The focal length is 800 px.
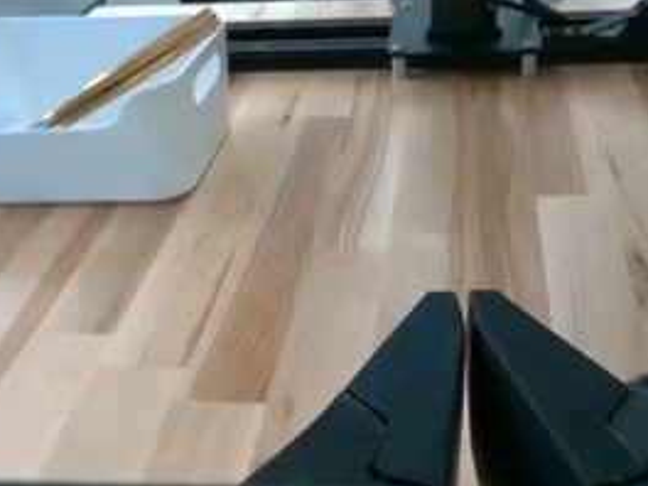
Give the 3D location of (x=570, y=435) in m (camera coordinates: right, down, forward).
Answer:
(0.021, 0.016, 0.066)

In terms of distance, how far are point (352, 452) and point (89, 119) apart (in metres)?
0.534

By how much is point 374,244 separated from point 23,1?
3.890m

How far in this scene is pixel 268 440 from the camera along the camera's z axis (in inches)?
13.95

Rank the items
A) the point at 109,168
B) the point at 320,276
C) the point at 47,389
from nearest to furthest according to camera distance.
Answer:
the point at 47,389, the point at 320,276, the point at 109,168

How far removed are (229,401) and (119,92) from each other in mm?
280

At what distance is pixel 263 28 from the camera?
741 millimetres

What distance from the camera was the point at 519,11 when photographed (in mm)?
660

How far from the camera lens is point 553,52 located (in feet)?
2.097

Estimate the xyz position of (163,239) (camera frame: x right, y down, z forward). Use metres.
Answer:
(-0.096, -0.003, 0.493)

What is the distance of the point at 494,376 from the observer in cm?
8.4

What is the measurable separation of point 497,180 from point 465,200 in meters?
0.029

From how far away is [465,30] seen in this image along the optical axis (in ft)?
2.128

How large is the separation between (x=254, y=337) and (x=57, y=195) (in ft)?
0.664

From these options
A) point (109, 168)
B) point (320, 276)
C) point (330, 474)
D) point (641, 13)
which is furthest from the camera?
point (641, 13)

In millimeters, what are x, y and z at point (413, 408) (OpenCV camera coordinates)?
(8, 15, 72)

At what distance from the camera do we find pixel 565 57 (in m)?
0.640

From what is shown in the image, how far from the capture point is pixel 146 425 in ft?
1.214

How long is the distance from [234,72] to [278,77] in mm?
45

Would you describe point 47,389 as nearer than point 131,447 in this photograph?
No

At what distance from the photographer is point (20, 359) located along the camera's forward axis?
1.365 feet

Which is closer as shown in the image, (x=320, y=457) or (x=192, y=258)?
(x=320, y=457)

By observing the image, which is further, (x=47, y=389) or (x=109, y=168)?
(x=109, y=168)
